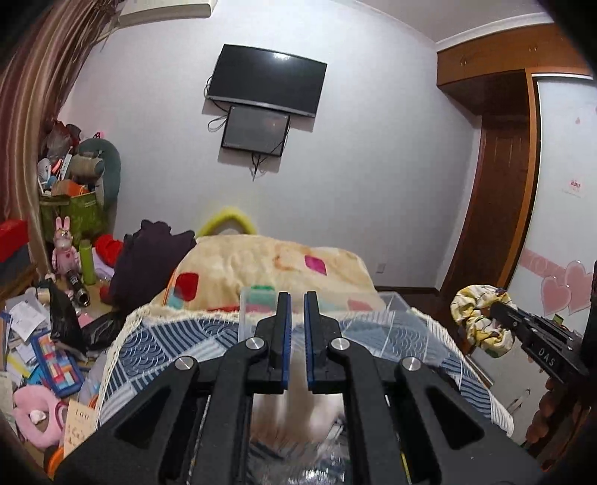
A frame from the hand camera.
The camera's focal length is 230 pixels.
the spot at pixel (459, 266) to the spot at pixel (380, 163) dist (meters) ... 1.33
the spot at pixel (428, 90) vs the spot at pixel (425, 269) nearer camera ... spot at pixel (428, 90)
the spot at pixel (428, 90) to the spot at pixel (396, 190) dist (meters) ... 1.02
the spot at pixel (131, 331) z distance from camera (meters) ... 0.26
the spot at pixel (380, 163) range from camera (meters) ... 1.60
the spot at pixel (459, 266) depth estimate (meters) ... 1.89
